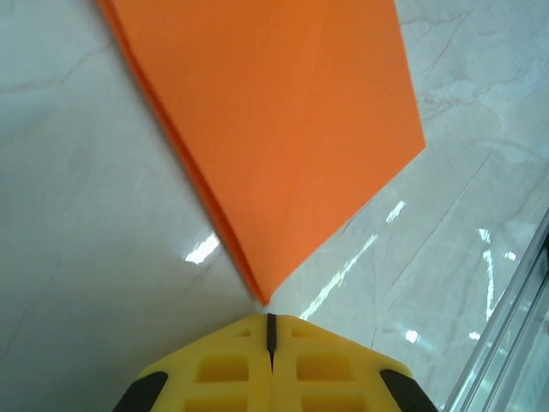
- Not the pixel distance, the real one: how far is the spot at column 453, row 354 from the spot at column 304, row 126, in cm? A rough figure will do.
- Approx. 15 centimetres
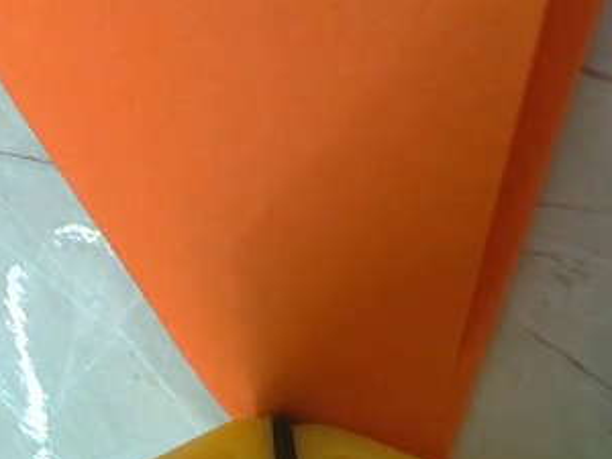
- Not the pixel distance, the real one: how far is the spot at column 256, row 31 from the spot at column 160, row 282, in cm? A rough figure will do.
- Approx. 4 centimetres
